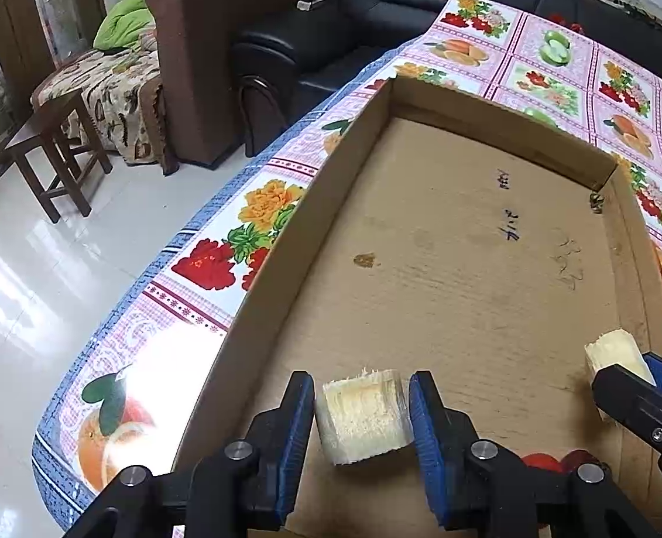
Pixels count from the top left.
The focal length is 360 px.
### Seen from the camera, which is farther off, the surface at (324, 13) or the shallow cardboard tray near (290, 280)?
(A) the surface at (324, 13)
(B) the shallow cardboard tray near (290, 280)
A

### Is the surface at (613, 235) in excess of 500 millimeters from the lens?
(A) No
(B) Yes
A

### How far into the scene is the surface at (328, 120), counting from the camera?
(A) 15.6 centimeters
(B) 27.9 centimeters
B

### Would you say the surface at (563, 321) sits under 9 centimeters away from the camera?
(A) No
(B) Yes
A

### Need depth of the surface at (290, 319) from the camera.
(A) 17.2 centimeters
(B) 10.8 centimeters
A

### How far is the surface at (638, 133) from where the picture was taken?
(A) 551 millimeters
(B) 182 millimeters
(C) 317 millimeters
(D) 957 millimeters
C

